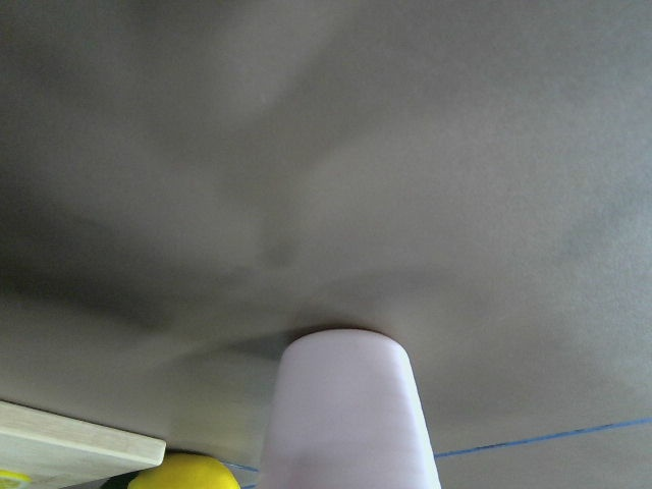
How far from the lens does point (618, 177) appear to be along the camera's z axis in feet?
0.421

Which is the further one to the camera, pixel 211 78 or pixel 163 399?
pixel 163 399

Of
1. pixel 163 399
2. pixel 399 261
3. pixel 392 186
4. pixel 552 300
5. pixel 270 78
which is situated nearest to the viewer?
pixel 270 78

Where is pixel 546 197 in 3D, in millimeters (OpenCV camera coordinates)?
(63, -13, 134)

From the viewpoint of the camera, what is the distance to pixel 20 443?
11.42 inches

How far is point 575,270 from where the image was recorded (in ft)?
0.541

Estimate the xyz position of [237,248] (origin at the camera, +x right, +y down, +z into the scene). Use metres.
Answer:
(-0.029, 0.002, 0.155)

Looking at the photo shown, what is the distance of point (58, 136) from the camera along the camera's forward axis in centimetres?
11.7

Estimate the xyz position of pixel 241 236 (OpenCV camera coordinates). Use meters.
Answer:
(-0.027, -0.002, 0.150)

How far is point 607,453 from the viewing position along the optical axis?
38.5cm

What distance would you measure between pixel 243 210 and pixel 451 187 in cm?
6.0

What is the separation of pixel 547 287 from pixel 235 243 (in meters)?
0.115

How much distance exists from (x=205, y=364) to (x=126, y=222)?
0.363ft

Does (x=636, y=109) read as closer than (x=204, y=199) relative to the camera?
Yes

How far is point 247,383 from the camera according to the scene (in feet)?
0.836

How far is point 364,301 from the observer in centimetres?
18.3

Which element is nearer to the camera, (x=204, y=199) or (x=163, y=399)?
(x=204, y=199)

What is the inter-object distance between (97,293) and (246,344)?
2.67 inches

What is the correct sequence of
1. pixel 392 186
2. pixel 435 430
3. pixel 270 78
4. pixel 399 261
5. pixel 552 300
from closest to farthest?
pixel 270 78 → pixel 392 186 → pixel 399 261 → pixel 552 300 → pixel 435 430

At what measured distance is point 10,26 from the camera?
0.094 metres

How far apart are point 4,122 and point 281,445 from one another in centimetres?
12.9

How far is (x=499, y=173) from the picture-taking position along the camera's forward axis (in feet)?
0.417

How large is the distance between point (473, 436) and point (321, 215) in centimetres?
27.0
